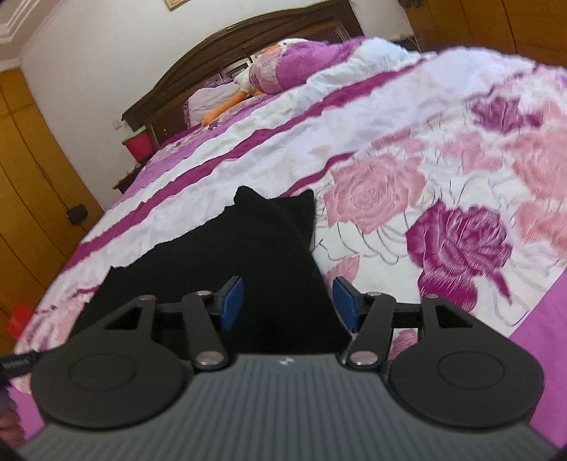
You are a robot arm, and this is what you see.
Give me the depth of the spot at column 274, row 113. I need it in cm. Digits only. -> 67.7
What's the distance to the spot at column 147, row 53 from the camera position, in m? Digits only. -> 1.652
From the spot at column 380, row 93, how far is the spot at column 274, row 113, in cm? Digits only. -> 32.4
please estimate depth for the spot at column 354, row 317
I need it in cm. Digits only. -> 8.8
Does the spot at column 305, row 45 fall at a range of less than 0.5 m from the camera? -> No
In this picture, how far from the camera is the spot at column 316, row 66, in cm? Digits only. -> 84.4
